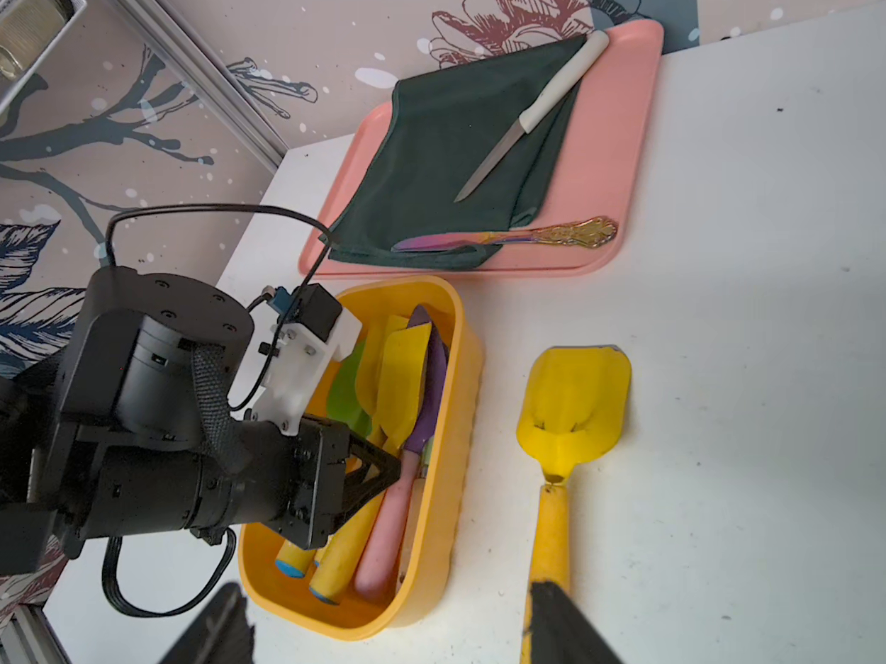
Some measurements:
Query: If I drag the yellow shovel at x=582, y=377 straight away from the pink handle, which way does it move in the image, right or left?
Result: right
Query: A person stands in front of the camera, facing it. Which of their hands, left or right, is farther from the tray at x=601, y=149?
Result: right
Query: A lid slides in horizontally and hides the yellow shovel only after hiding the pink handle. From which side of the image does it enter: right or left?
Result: left
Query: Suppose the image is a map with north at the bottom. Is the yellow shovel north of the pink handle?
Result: no
